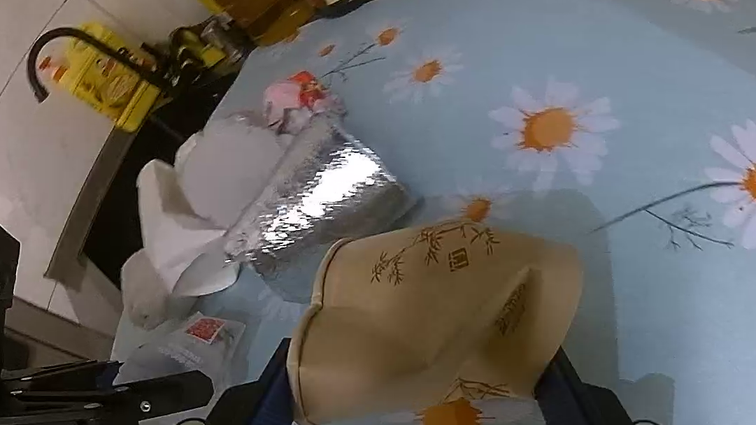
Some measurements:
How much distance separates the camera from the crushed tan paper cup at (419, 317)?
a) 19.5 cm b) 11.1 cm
b) 11.1 cm
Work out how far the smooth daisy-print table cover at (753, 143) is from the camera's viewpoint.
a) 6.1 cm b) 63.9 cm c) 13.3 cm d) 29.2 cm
c) 13.3 cm
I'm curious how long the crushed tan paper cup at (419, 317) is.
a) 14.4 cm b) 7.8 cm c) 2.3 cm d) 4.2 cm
b) 7.8 cm
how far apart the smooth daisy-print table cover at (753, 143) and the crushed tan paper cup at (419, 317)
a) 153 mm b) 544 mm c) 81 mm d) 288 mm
a) 153 mm
